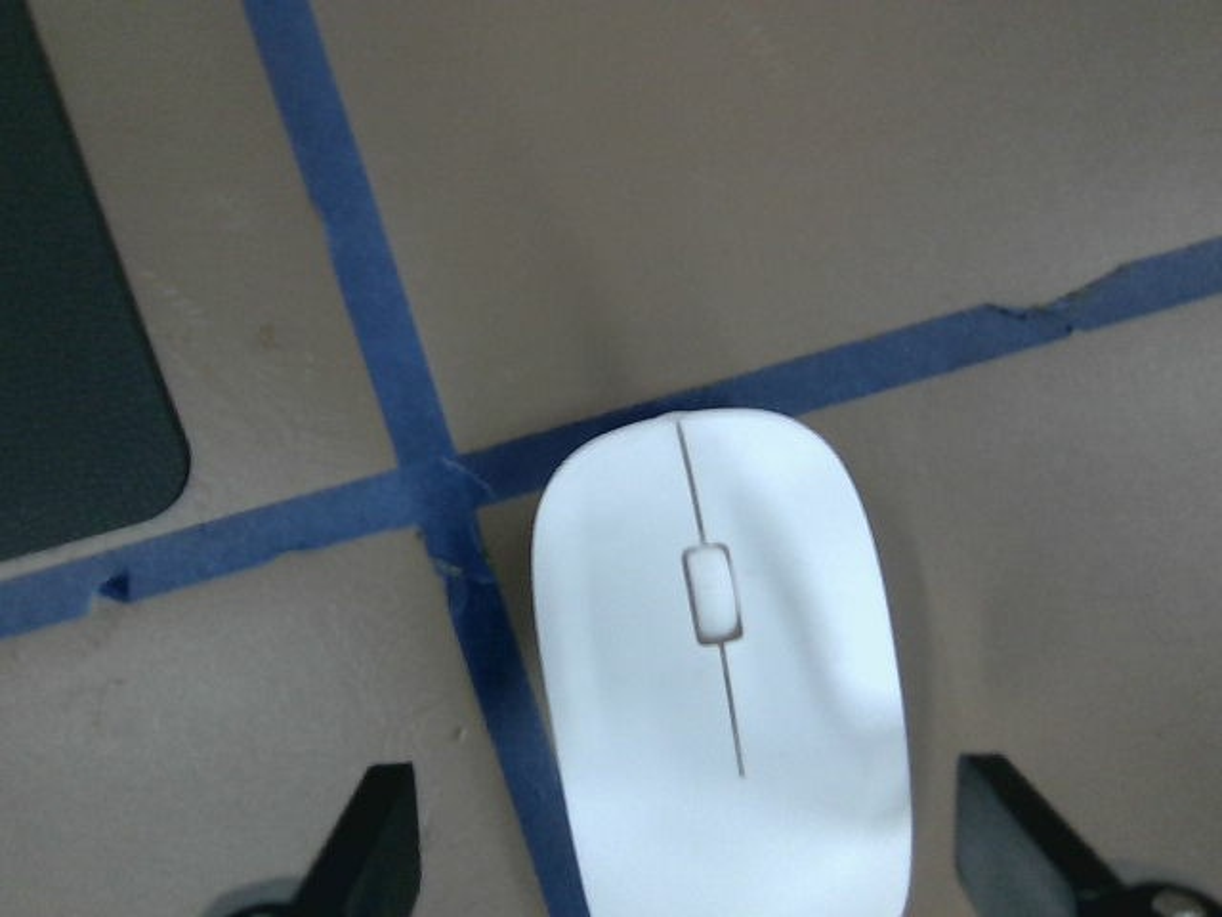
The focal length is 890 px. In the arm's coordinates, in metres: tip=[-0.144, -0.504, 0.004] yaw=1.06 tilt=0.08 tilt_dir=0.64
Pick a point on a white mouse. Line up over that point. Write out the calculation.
White mouse: pixel (715, 621)
Going straight down, the gripper lands at: (680, 778)
Error right in the image ≈ 0.005 m
Error up in the image ≈ 0.032 m
Image right, in the arm's axes = (cos(yaw), sin(yaw)) = (cos(1.06), sin(1.06)) = (0.489, 0.872)
Image up, in the arm's axes = (-sin(yaw), cos(yaw)) = (-0.872, 0.489)
Move = error right × image right + error up × image up = 0.005 × (0.489, 0.872) + 0.032 × (-0.872, 0.489) = (-0.025, 0.020) m
Goal = tip + move = (-0.144, -0.504) + (-0.025, 0.020) = (-0.169, -0.484) m
Length of the move = √((-0.025)² + 0.020²) = 0.032 m
Lined up already (within 0.02 m)? 0.032 ≥ 0.02, so no
